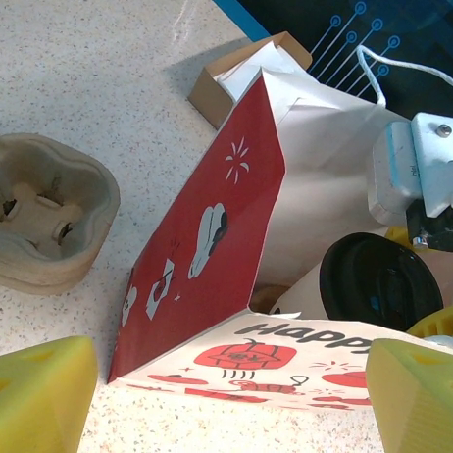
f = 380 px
- With pixel columns counted from the left edge, is the centre column minus the black lid's column positive or negative? Answer in JSON.
- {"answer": "negative"}
- Which side edge of the frame is the black lid farthest from: left or right? Answer in JSON.
- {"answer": "left"}
